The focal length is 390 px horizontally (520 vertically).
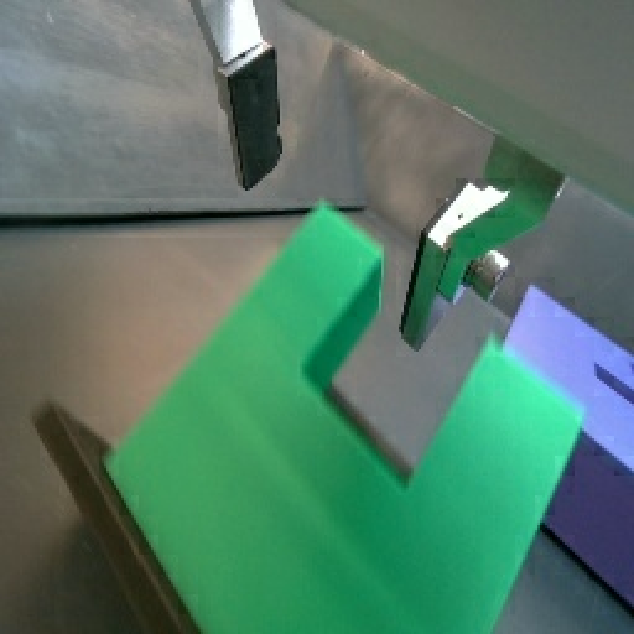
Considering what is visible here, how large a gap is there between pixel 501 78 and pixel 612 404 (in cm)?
27.4

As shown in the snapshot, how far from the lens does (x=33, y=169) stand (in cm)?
23.2

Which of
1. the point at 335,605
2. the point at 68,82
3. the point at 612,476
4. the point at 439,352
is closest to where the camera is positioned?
the point at 335,605

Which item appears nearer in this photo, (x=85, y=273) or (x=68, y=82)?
(x=85, y=273)

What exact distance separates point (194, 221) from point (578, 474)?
0.300 m

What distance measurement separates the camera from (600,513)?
0.686ft

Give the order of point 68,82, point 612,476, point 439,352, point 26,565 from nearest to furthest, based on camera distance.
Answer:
1. point 26,565
2. point 612,476
3. point 68,82
4. point 439,352

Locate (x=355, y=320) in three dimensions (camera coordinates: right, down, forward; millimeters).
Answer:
(16, 1, 141)

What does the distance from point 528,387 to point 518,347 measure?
0.164 m

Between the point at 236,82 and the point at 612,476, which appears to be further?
the point at 612,476

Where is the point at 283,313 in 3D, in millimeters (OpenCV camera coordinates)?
(-9, -1, 129)

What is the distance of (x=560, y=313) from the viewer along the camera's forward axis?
1.236 feet

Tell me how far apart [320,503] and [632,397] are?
1.042ft

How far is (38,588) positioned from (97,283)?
137 mm

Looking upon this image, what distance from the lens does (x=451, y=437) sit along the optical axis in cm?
10.7

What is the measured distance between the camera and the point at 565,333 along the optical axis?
335 mm

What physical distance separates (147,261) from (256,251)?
100 mm

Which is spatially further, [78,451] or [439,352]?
[439,352]

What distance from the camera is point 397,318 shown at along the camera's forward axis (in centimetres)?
35.8

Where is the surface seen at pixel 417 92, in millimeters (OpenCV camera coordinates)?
(151, -236, 541)

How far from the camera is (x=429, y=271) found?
10.9 centimetres

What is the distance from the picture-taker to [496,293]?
0.501m

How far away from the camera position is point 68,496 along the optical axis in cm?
13.6
